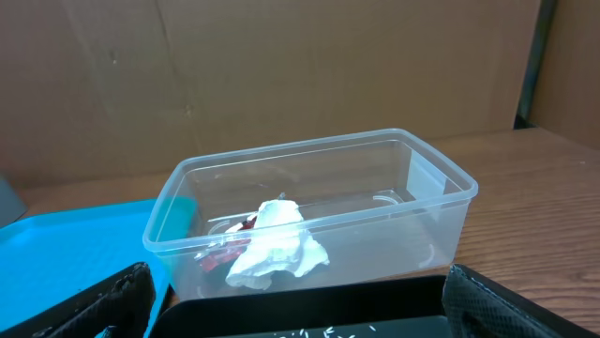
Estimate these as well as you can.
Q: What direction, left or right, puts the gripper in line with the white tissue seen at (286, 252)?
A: From what I can see, left.
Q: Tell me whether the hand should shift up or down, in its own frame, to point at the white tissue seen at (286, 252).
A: Move the gripper down.
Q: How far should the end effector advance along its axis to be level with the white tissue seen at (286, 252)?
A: Close to 0.156 meters.
